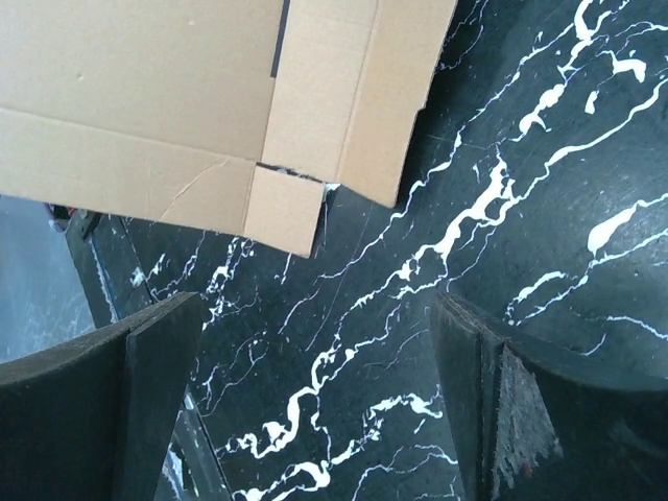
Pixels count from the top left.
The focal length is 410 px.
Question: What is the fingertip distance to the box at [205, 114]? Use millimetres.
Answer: 199

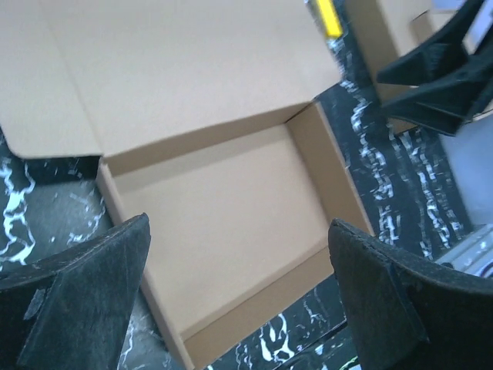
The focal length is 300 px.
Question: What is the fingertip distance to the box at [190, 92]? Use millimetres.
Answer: 186

